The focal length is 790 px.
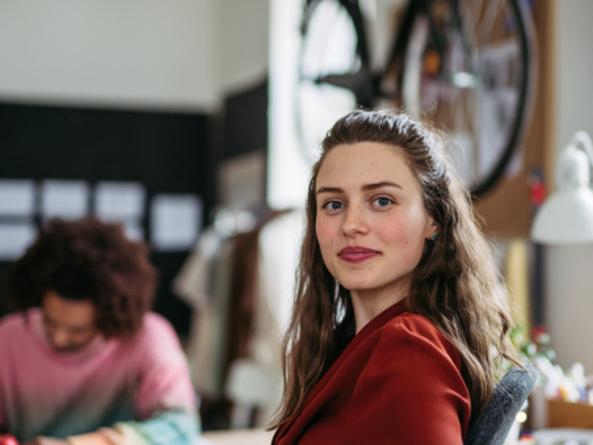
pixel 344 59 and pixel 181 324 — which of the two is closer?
pixel 344 59

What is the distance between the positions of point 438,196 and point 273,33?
3.28m

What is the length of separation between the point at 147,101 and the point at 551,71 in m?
3.33

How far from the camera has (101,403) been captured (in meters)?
2.33

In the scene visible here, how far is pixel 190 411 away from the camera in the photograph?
7.28 feet

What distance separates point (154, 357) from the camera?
7.64 ft

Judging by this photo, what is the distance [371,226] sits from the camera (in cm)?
121

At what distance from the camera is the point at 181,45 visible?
5207mm

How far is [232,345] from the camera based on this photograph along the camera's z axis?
3.83 meters

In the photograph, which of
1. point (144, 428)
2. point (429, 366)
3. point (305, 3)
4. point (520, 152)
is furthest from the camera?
point (305, 3)

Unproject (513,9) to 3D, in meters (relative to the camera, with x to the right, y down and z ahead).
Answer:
(0.65, -0.64, 2.37)

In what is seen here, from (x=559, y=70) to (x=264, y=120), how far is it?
7.55 feet

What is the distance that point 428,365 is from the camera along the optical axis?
104cm

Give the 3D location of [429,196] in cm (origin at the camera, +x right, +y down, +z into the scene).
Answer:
(21, -4, 126)

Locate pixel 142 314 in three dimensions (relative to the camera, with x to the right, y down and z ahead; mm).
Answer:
(-462, 275, 2349)

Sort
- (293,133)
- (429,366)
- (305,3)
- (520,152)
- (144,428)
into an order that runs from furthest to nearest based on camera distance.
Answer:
(293,133), (305,3), (520,152), (144,428), (429,366)

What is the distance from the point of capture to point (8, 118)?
4.83m

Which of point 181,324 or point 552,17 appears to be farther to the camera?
point 181,324

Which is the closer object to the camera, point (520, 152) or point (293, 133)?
point (520, 152)

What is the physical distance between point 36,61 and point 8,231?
1080mm

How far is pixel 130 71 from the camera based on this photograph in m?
5.10

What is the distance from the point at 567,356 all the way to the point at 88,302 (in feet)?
4.63

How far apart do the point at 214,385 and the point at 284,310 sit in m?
0.75
